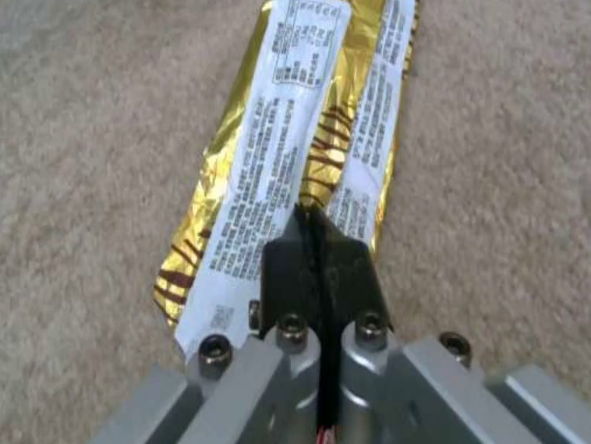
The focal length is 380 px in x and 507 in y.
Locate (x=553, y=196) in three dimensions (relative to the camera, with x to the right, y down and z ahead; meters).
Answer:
(0.090, -0.007, 0.138)

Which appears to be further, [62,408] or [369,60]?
[369,60]

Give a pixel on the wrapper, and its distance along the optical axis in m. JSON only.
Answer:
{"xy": [296, 130], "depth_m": 0.151}

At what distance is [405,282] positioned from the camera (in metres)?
0.128

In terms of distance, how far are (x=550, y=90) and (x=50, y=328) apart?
0.203 metres

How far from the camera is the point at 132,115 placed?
0.171m

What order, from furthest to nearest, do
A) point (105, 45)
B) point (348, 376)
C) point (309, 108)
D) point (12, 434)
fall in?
point (105, 45) → point (309, 108) → point (12, 434) → point (348, 376)

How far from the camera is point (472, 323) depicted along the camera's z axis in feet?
0.395

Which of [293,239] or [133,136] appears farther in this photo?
[133,136]

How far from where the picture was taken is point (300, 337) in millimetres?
86

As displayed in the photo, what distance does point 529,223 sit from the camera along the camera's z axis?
0.134 metres

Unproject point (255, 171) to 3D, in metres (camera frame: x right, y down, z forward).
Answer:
(-0.016, -0.015, 0.148)

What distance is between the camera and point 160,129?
0.165 m

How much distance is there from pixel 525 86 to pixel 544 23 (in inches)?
1.34

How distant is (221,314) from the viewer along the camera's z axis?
0.422 feet

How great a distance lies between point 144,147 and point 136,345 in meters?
0.068

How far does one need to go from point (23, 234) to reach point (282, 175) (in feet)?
0.347

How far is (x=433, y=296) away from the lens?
12.4cm
